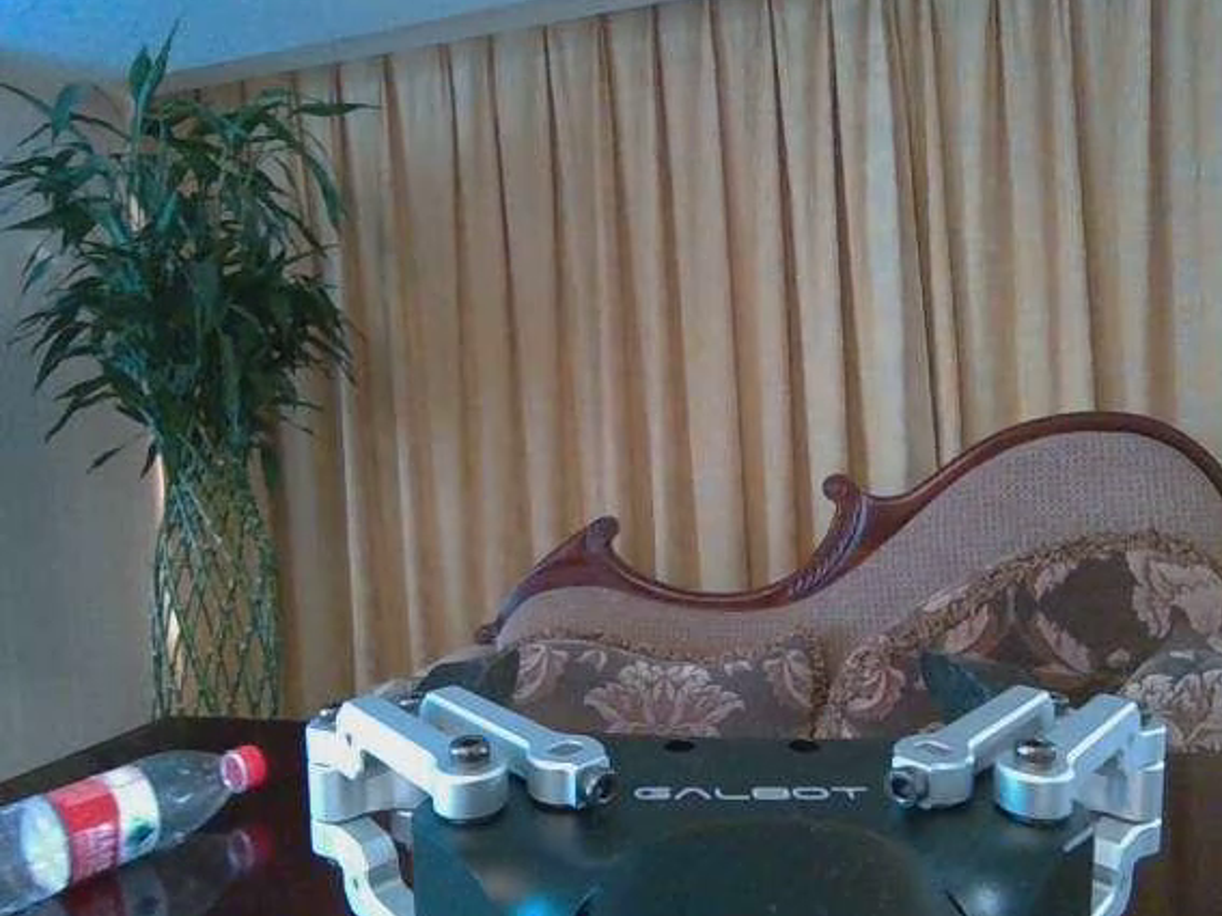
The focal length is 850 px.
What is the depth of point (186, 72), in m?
2.59
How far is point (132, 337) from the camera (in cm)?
197.1
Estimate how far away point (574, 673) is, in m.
1.75
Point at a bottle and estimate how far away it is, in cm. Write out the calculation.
Pixel: (110, 815)
Endpoints: (105, 772), (141, 857)
Size in the image = sqrt((141 - 105)^2 + (857 - 772)^2) = 92 px
Actual size: about 6.6 cm
Distance = focal length * actual size / size in the image = 850 * 6.6 / 92 = 61.0 cm
